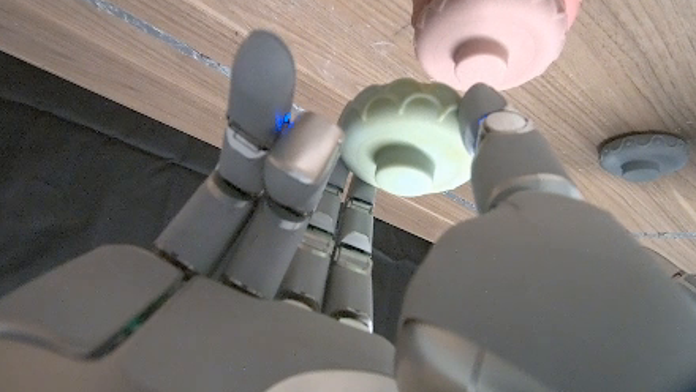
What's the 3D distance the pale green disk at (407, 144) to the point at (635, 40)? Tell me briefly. roughly 200 millimetres
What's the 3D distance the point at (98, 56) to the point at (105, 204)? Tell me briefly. roughly 194 millimetres
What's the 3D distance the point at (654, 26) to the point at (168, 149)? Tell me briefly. roughly 577 millimetres
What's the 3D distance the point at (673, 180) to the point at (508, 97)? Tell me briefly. roughly 212 millimetres
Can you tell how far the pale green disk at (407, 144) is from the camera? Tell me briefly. Approximately 134 millimetres.
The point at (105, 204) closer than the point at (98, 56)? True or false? false
